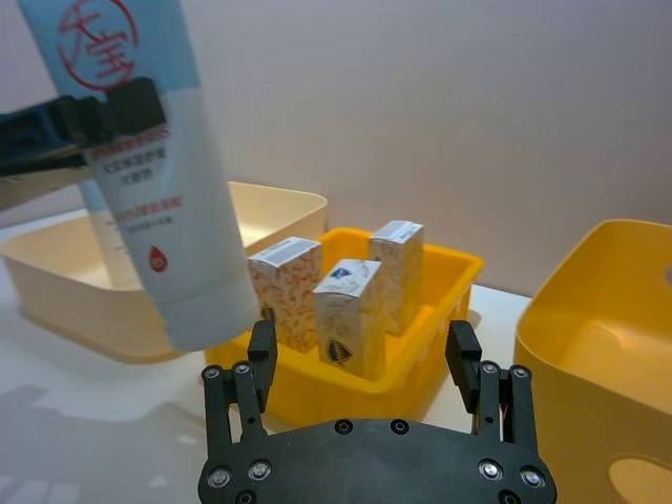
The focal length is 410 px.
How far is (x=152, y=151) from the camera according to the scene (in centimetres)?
17.3

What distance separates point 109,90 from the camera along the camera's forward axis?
0.16 m

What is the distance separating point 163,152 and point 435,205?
1.321 feet

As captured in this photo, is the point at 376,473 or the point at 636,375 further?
the point at 636,375

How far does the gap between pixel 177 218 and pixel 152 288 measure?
38mm

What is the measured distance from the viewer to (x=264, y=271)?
335 millimetres

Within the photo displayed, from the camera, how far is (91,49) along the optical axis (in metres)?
0.16

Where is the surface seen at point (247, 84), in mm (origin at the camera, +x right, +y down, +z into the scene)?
(-135, -250, 615)

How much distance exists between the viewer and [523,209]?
47.1 centimetres

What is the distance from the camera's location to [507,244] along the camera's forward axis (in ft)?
1.62

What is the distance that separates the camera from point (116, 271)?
455 mm

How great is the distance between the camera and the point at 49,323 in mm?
415

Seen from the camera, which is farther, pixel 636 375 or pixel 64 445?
pixel 636 375

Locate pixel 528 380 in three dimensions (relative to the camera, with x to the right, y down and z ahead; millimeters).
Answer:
(67, 45, 143)

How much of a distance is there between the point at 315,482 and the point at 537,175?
0.44 m

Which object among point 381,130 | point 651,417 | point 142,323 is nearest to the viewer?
point 651,417

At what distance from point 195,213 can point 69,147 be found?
0.176 ft
